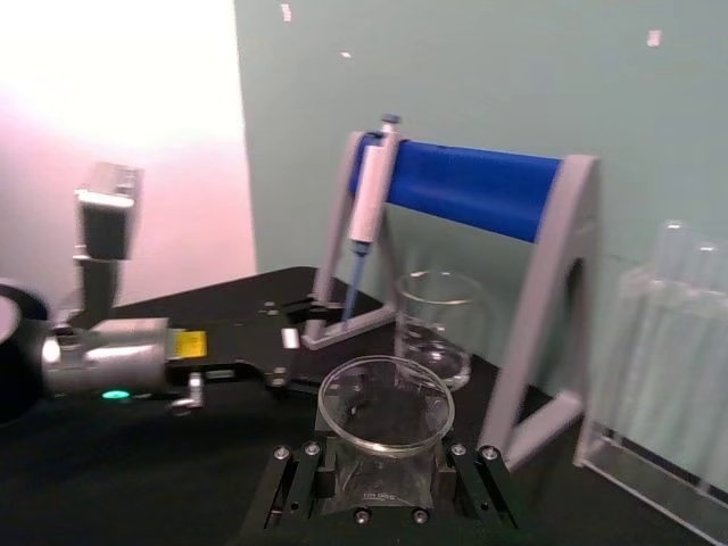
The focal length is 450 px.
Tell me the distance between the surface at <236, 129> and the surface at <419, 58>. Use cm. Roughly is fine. 55 cm
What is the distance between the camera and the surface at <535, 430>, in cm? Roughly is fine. 43 cm
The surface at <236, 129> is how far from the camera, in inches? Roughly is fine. 39 in
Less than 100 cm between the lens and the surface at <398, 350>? yes
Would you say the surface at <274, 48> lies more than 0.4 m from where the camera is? yes
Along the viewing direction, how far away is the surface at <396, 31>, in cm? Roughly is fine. 57 cm
